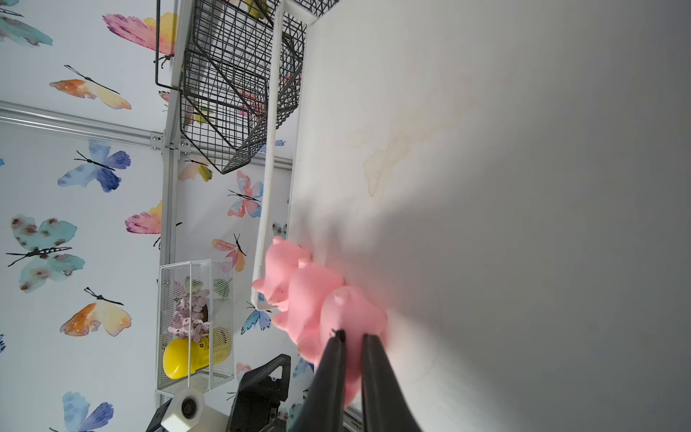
<question>I want the one farther from the camera, the point at (442, 75) or the point at (580, 233). Answer in a sentence.</question>
<answer>The point at (442, 75) sits farther back.</answer>
<question>Tell me the distance from the camera to the point at (547, 209). Answer in a sentence.</question>
<answer>I'd estimate 2.6 in.</answer>
<question>I wonder if the point at (148, 145) is further away from the camera than the point at (246, 396).</question>
<answer>Yes.</answer>
<question>Give me the depth of the point at (102, 366). Tell me briefly.</question>
<answer>21.7 in, roughly.</answer>
<question>What's the distance between the point at (442, 75) and the point at (547, 209)? Answer in a sentence.</question>
<answer>My estimate is 2.3 in.</answer>
<question>Please give distance of the point at (102, 366) from the point at (148, 145). Tell me briefly.</question>
<answer>Estimated: 19.8 in.</answer>
<question>distance camera the point at (387, 169)
Tell me briefly.</question>
<answer>Looks like 4.5 in.</answer>
